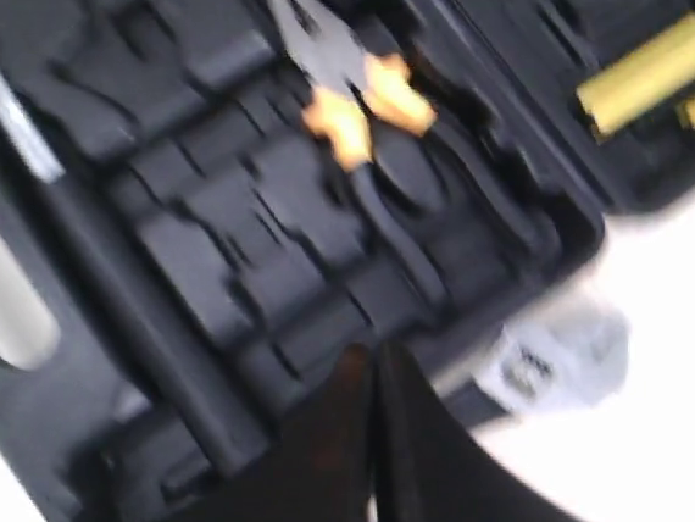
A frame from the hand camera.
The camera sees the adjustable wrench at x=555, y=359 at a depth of 9.1 inches.
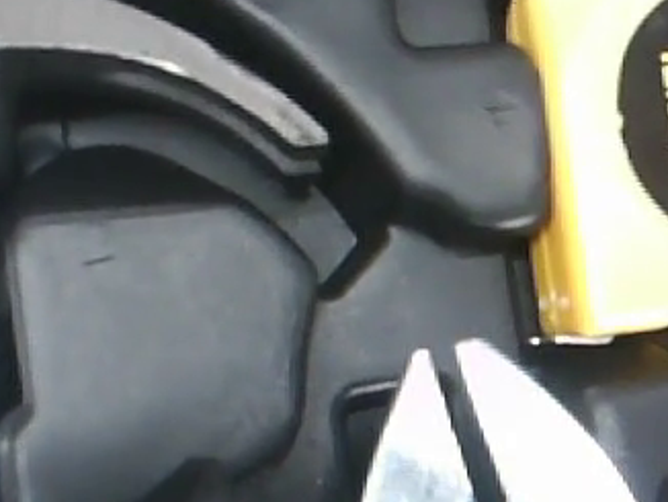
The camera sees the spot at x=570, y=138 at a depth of 5.3 inches.
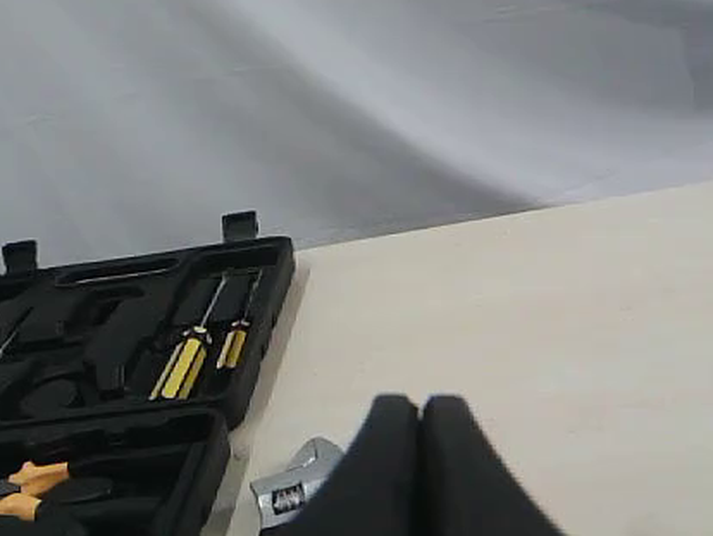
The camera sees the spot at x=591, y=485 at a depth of 15.2 inches.
